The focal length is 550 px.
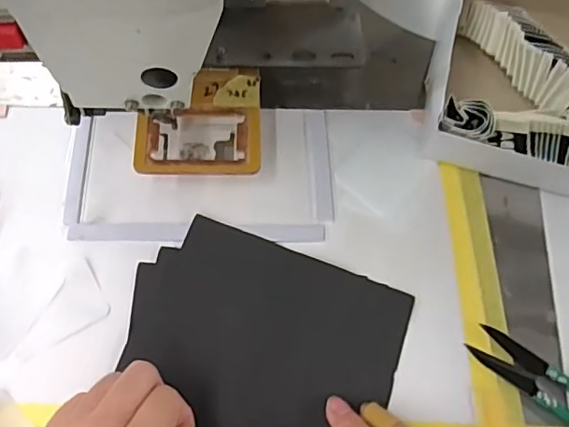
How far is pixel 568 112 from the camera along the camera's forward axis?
39.5 centimetres

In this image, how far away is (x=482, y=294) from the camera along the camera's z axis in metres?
0.347

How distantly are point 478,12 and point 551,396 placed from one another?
10.31 inches

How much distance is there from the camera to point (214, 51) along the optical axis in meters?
0.357

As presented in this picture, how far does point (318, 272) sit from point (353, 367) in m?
0.057

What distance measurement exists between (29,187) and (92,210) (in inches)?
1.90

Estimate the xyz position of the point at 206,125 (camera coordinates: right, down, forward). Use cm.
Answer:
(-5.5, -6.2, 37.6)

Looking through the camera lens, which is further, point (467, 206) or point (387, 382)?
point (467, 206)

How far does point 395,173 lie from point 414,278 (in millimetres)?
70

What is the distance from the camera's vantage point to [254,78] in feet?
1.203

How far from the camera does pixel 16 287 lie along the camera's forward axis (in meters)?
0.320

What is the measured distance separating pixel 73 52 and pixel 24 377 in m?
0.186

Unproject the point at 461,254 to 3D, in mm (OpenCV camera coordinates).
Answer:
(104, 24, 355)

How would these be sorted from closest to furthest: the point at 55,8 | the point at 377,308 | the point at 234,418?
the point at 55,8
the point at 234,418
the point at 377,308

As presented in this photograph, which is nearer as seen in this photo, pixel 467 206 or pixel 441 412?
pixel 441 412

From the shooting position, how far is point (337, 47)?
37.1 centimetres

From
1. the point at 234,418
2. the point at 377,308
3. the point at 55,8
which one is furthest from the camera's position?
the point at 377,308

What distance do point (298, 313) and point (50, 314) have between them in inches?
5.79

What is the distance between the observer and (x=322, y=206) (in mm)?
360

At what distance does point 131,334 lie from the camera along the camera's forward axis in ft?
1.037

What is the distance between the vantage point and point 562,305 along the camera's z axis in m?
0.350

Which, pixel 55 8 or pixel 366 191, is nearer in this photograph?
pixel 55 8

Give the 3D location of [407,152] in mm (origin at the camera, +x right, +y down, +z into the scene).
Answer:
(79, -41, 377)
